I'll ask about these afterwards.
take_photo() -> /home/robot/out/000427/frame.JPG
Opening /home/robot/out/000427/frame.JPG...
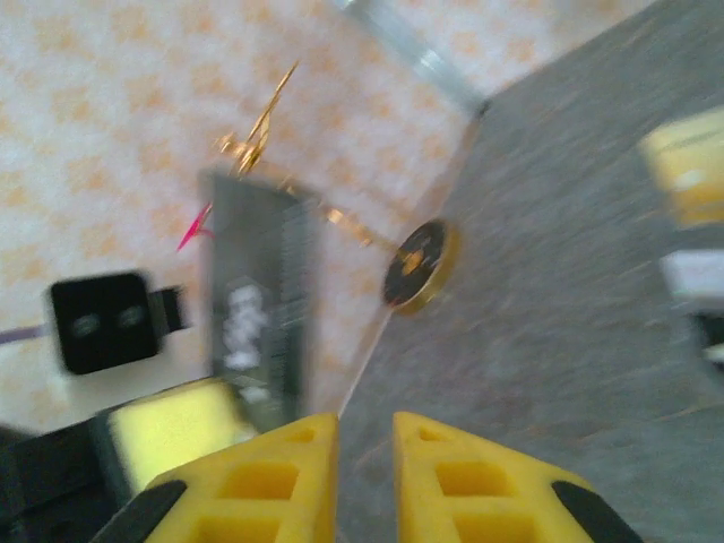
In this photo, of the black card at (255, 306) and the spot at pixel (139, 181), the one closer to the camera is the black card at (255, 306).
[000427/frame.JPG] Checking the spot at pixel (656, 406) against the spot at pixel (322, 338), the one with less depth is the spot at pixel (656, 406).
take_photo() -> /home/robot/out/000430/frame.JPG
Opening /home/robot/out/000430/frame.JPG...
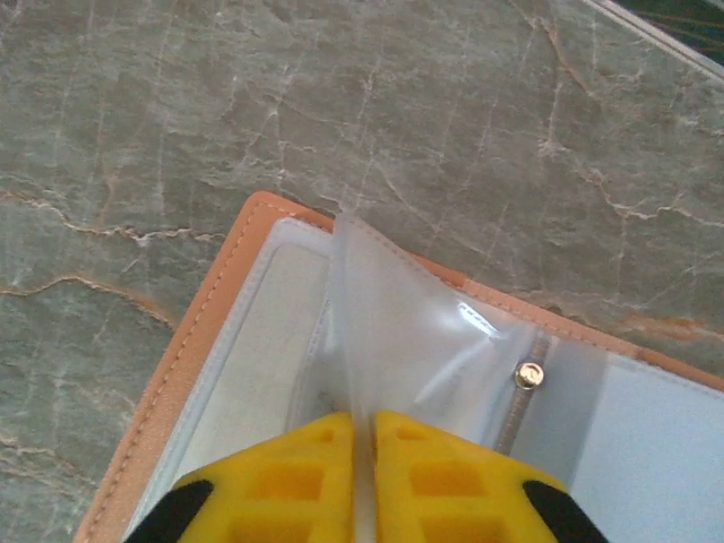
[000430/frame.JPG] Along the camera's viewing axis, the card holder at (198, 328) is 11 cm out.
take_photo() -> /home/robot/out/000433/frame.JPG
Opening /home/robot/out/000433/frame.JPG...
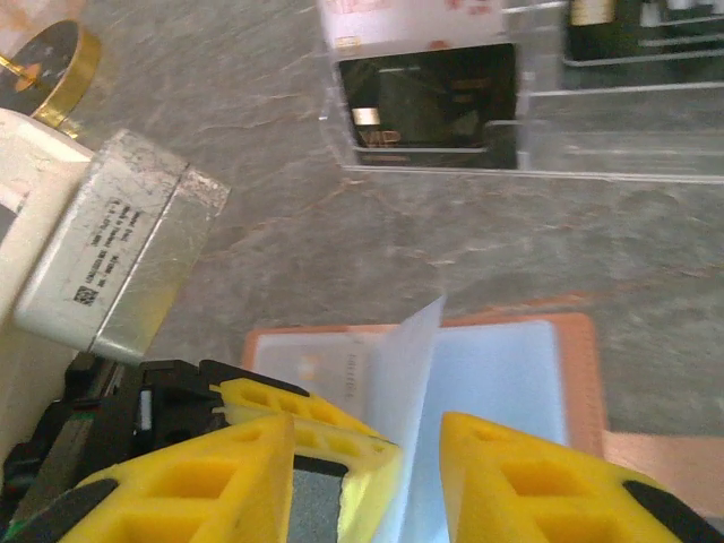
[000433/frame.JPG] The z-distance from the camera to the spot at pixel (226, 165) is 29 cm.
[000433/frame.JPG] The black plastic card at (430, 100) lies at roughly 20 cm from the camera.
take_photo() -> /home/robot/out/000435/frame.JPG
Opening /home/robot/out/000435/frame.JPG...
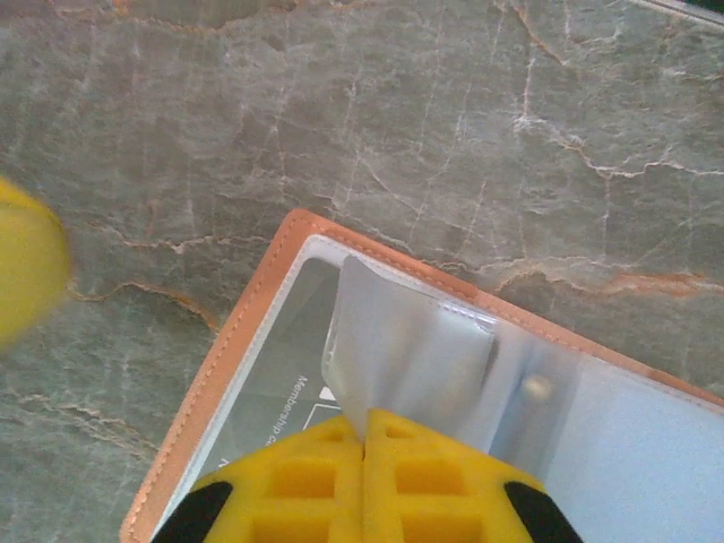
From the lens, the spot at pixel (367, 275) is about 12 cm away.
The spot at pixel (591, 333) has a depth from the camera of 11 cm.
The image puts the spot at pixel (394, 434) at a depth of 8 cm.
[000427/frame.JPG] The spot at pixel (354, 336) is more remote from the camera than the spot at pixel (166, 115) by 11 cm.
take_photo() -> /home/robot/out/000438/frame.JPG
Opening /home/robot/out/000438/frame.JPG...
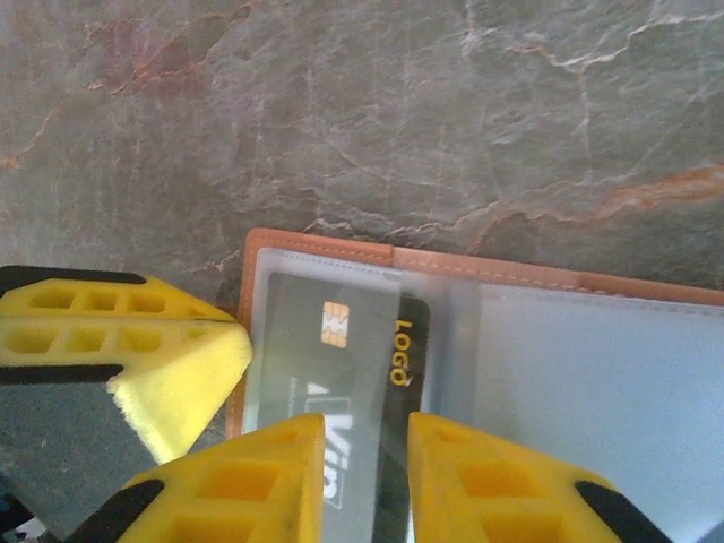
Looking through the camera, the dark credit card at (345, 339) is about 12 cm away.
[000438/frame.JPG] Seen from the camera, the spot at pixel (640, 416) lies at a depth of 8 cm.
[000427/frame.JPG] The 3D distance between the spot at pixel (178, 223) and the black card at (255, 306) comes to 59 cm.
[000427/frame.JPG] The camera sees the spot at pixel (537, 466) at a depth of 7 cm.
